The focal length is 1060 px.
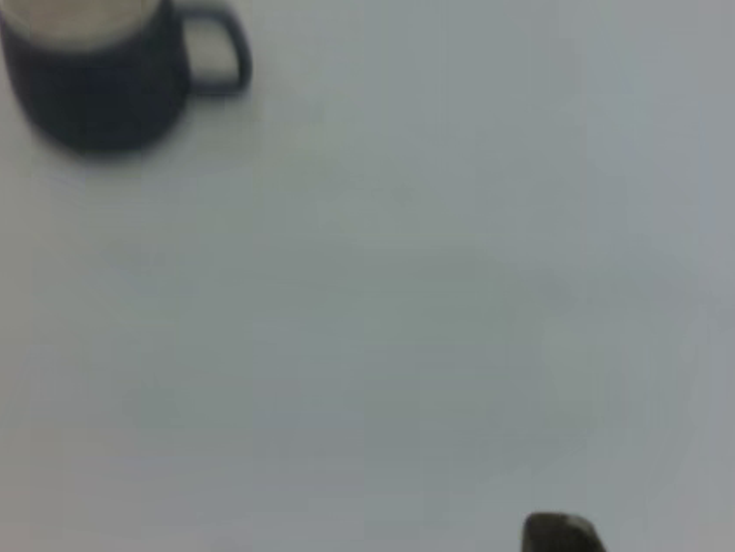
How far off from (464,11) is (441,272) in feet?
0.597

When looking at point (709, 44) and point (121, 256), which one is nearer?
point (121, 256)

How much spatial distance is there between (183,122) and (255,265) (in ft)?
0.330

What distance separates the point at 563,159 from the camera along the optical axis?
1.930 feet

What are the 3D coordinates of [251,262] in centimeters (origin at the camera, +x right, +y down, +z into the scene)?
(-6.0, -0.7, 54.8)

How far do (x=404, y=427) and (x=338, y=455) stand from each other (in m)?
0.035

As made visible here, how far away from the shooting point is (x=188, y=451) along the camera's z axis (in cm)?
49.5

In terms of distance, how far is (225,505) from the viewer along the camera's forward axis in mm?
482

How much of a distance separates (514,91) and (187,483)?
290 millimetres

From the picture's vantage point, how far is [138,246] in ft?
1.802

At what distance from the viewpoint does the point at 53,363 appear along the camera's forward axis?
514 millimetres

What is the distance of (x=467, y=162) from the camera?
1.917 feet

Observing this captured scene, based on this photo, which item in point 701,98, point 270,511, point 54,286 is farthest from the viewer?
point 701,98

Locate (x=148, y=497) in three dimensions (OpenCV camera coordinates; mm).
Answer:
(-100, 101, 483)

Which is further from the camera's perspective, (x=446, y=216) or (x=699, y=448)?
(x=446, y=216)

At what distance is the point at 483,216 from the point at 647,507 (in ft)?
0.565

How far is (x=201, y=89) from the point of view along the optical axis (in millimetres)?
600

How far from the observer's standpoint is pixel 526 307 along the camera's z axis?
541mm

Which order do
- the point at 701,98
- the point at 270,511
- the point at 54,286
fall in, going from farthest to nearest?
the point at 701,98 > the point at 54,286 > the point at 270,511

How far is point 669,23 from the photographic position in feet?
2.101

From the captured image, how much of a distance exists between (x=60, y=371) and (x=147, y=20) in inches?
6.85

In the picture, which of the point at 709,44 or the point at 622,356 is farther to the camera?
the point at 709,44

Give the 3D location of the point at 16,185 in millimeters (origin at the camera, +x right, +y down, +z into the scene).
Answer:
(-187, -48, 565)
